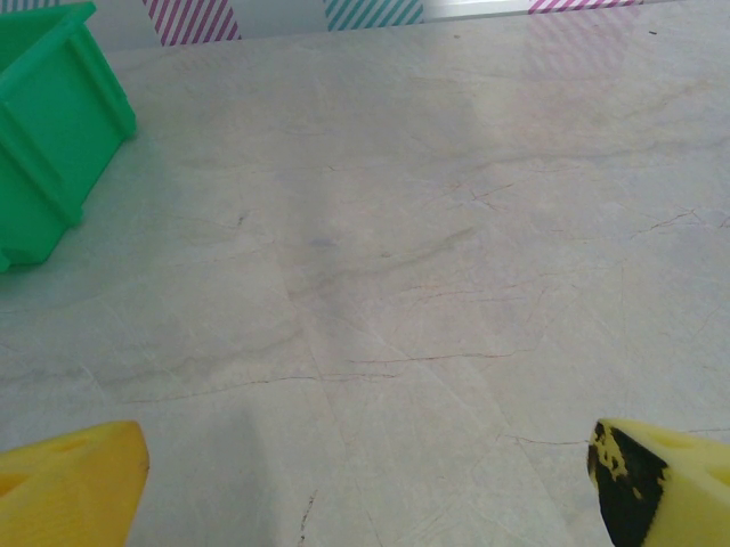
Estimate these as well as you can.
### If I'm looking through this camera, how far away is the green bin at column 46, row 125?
approximately 9.7 inches

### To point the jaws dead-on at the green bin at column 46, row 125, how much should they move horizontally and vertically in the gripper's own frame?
6.9 inches left, then 1.5 inches up

